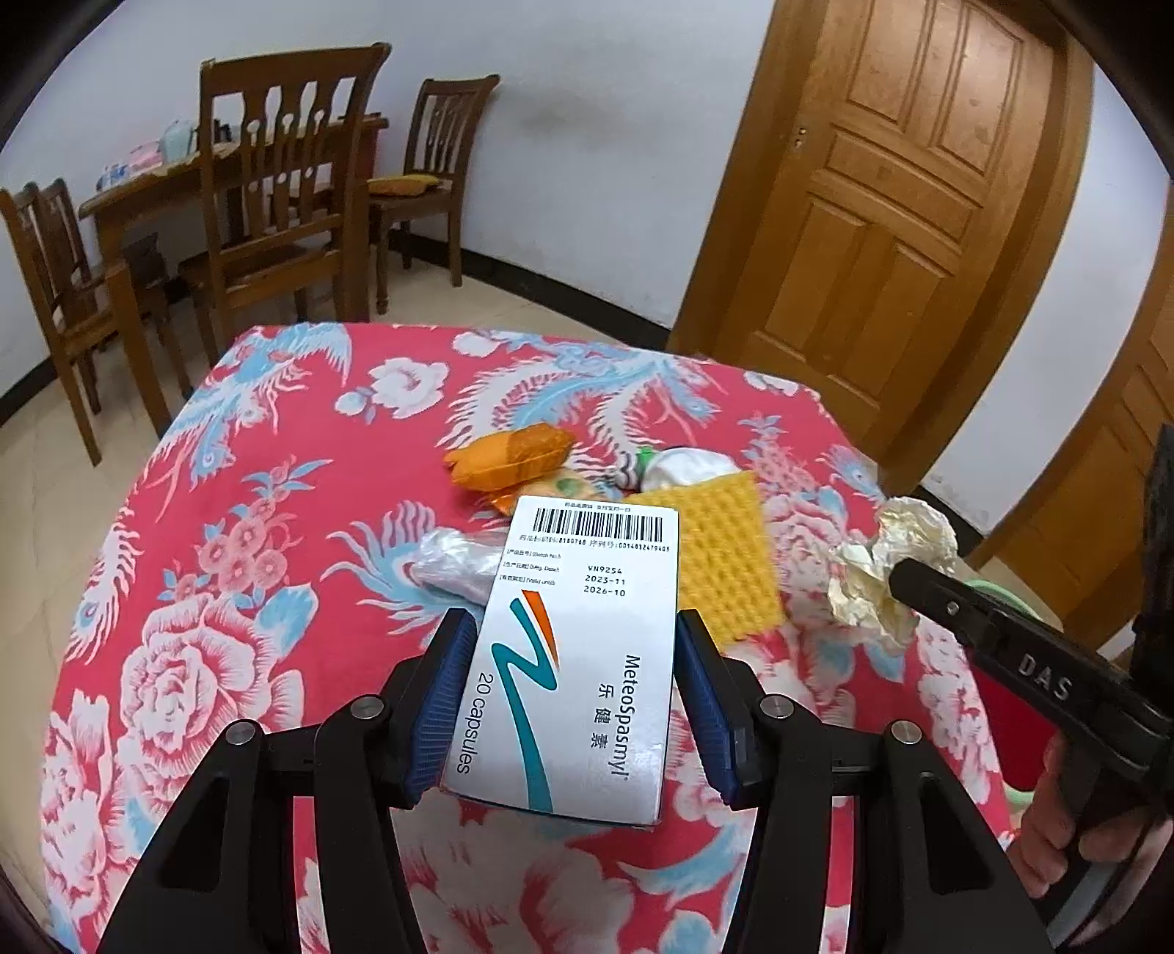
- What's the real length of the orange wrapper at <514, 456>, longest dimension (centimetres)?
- My estimate is 6 centimetres.
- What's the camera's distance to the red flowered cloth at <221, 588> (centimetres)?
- About 17 centimetres from the camera.
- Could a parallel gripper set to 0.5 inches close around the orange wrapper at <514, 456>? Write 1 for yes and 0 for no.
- 0
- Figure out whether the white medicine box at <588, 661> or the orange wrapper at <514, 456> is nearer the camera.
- The white medicine box is in front.
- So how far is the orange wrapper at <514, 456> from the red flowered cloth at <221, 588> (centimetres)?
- roughly 16 centimetres
